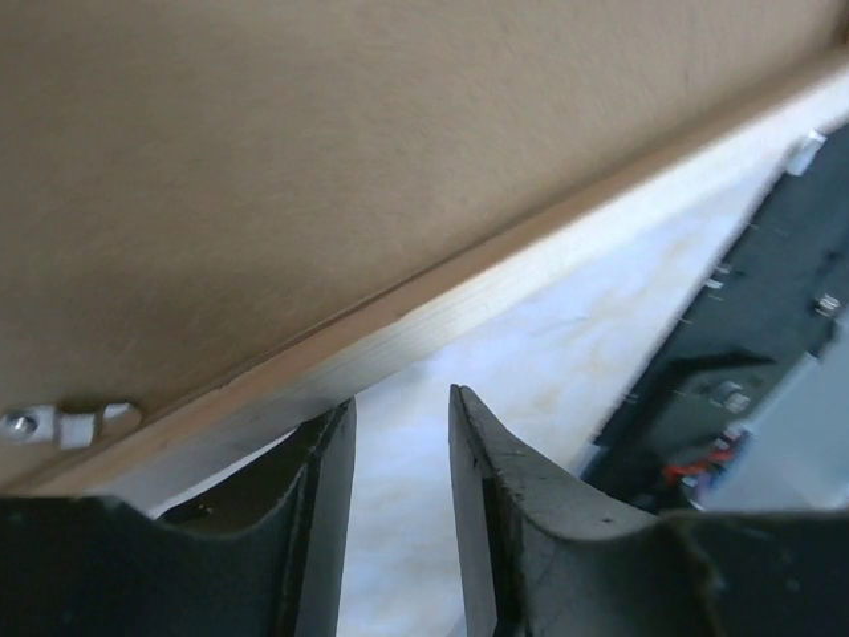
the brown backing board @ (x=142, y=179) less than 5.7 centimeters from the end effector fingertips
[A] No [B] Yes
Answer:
[A] No
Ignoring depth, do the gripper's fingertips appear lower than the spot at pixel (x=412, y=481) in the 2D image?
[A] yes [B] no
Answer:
[B] no
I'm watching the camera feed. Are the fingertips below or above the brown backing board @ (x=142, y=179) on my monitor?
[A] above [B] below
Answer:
[B] below
